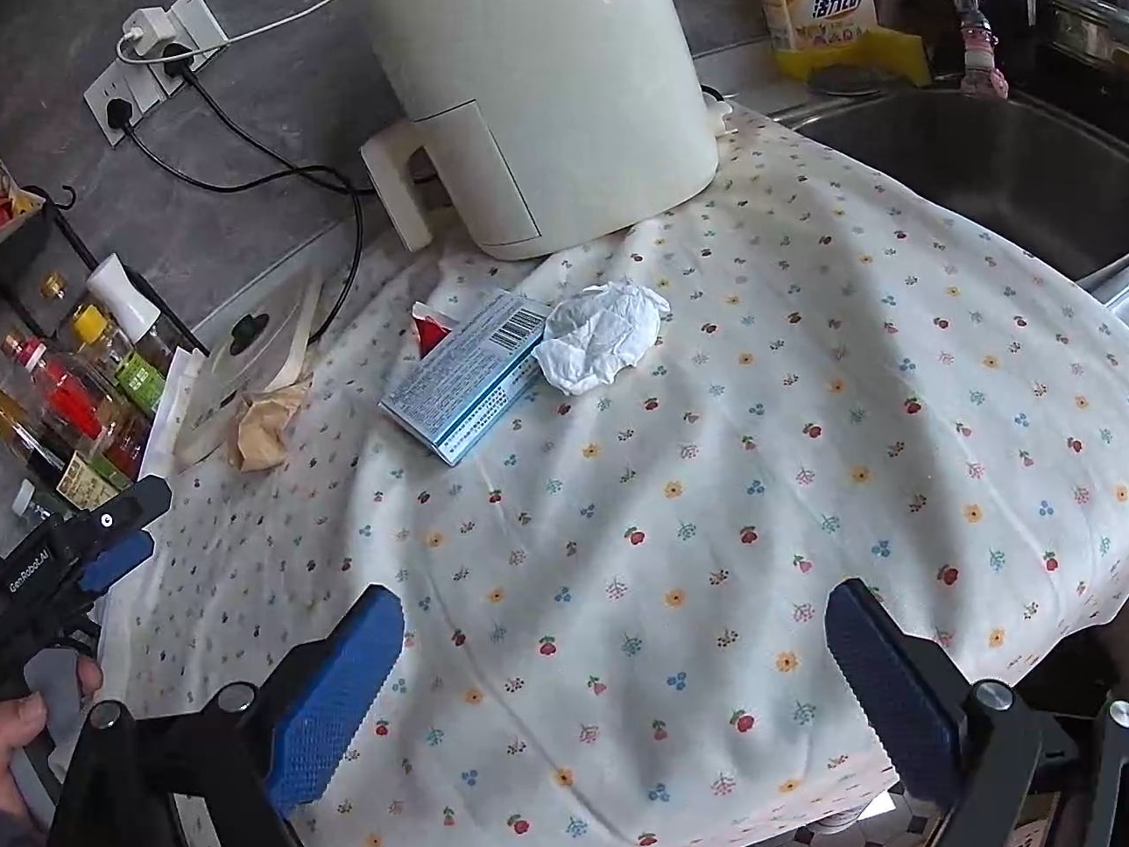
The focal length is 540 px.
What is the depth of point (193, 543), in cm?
32.9
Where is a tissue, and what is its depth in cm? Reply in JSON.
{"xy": [603, 335], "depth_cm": 26.9}
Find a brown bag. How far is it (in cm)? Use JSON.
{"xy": [266, 423], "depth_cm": 32.3}
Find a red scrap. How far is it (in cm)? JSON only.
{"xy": [430, 331], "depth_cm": 33.6}
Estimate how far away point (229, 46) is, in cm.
32.8
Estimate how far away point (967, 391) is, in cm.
19.6
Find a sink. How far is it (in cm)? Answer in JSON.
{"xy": [1005, 182], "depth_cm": 43.1}
